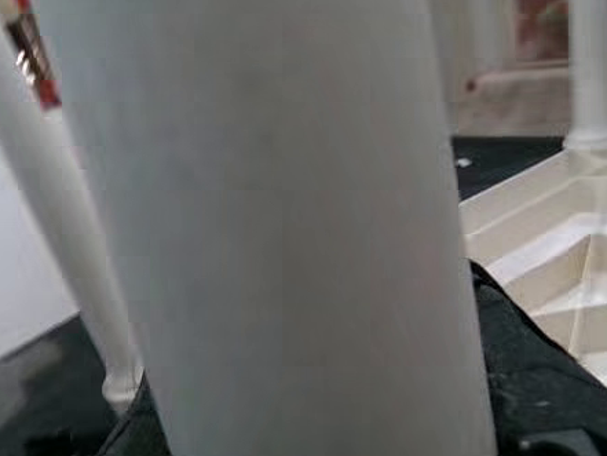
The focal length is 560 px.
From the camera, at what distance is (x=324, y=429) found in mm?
53

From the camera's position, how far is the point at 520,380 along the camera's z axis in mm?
64

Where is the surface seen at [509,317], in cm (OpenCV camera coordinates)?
(2.7, 1.2, 7.3)

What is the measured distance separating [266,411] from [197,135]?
1.06 inches

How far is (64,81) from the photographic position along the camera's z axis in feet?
0.19

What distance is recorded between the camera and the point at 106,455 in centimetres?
6.4

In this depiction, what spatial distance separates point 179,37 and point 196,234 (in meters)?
0.02

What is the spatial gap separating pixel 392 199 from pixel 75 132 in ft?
0.11

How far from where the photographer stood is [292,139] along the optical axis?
0.174 ft

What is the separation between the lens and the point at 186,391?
0.178ft

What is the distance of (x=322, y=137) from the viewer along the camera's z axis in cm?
5.4

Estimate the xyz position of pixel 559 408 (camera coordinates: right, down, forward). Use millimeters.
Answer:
(27, 19, 60)

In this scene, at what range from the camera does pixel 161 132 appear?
0.174ft

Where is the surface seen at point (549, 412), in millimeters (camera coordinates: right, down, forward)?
(26, 20, 60)

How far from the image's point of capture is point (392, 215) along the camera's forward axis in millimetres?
56

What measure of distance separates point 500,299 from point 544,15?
965mm

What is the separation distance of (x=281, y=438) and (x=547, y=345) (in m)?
0.04
